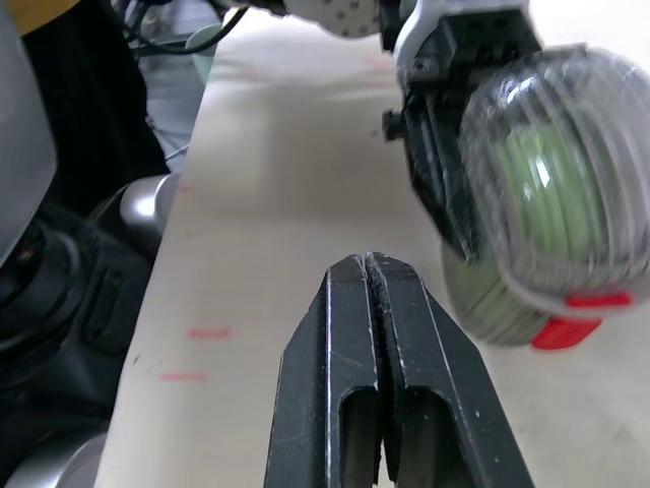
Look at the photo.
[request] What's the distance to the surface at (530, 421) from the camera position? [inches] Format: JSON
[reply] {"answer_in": 6.1}
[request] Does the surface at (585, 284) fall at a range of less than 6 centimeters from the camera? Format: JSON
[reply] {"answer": false}
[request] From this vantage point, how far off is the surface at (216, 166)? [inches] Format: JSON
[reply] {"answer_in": 9.8}
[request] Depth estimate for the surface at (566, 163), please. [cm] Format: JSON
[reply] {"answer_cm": 9.3}
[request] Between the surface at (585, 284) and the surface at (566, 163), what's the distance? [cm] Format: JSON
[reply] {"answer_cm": 3.0}
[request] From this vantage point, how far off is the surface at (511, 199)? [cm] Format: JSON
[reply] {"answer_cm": 10.1}
